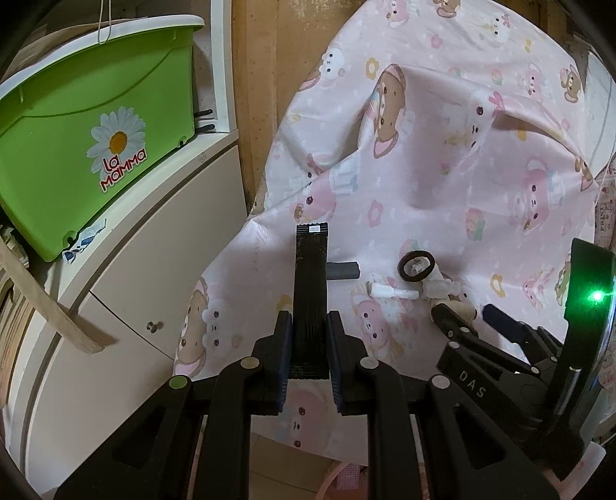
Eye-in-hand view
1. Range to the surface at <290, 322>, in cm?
approx. 11.4 cm
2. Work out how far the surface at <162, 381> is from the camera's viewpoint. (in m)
approx. 0.422 m
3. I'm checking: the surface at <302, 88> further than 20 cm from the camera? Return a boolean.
true
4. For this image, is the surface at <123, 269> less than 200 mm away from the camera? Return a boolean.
false
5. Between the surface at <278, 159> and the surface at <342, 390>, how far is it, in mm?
approx. 290 mm
